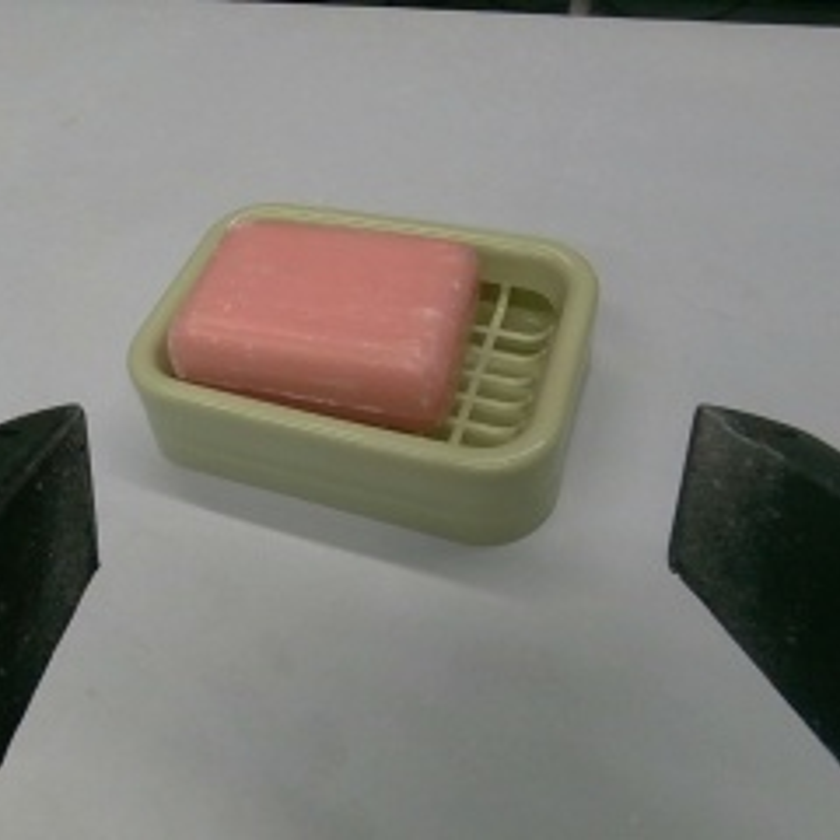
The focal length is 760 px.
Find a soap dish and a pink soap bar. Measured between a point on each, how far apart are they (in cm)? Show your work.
Soap dish: pixel (460, 481), depth ≈ 18.2 cm
Pink soap bar: pixel (323, 316), depth ≈ 19.5 cm
Difference across the image ≈ 5.2 cm
Depth difference = 19.5 - 18.2 = 1.3 cm
Total distance = √(difference across the image² + depth difference²) = √(5.2² + 1.3²) = 5.4 cm
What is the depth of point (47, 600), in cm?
8.6
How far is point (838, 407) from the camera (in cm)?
20.9
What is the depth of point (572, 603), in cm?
18.7
